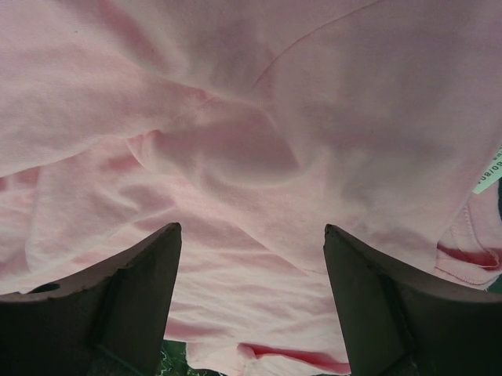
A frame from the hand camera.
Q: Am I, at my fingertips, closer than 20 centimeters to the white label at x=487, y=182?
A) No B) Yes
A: B
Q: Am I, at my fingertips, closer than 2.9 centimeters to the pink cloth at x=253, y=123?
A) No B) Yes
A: A
